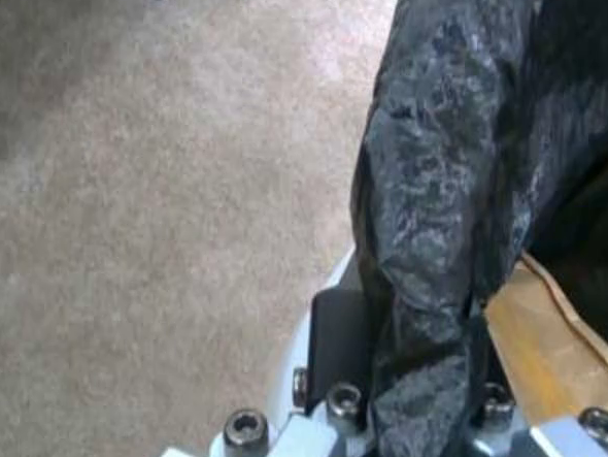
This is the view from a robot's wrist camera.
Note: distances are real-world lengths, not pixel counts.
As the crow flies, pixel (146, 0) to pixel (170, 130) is 179 mm.
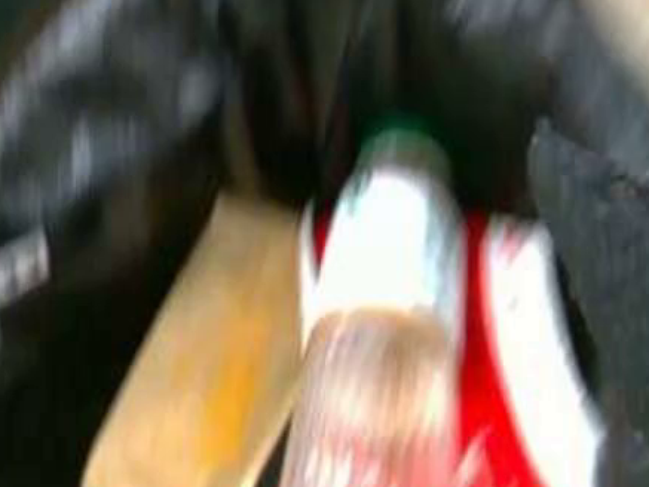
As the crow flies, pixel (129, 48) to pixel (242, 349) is 107 mm.
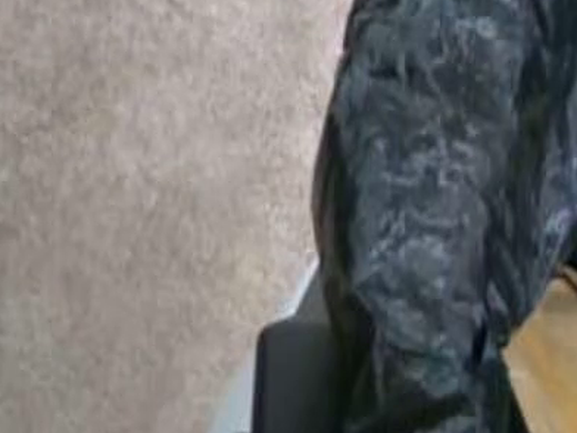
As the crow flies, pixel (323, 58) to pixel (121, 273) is 213 mm.
